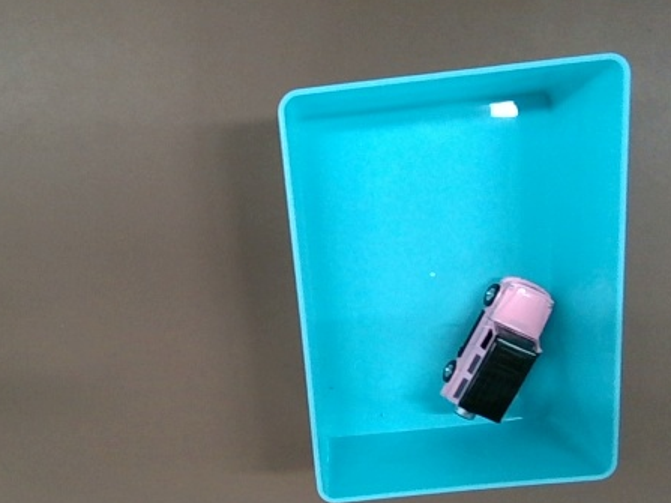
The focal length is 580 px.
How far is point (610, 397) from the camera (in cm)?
44.8
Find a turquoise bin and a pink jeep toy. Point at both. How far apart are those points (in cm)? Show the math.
Turquoise bin: pixel (392, 256), depth ≈ 52.8 cm
Pink jeep toy: pixel (497, 349), depth ≈ 48.9 cm
Offset across the image ≈ 11.6 cm
Depth offset = 52.8 − 48.9 = 3.9 cm
Distance = √(offset across the image² + depth offset²) = √(11.6² + 3.9²) = 12.2 cm
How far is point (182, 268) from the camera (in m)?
0.54
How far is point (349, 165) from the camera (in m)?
0.51
